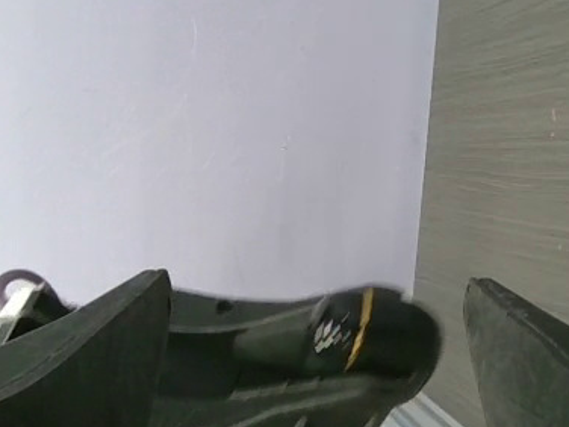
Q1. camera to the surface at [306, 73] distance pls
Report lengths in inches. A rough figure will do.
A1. 30in

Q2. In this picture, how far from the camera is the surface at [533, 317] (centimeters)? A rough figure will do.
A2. 11cm

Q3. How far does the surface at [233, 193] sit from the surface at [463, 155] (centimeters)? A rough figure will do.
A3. 29cm

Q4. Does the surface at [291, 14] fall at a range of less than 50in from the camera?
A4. Yes

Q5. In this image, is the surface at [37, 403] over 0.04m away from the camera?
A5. Yes

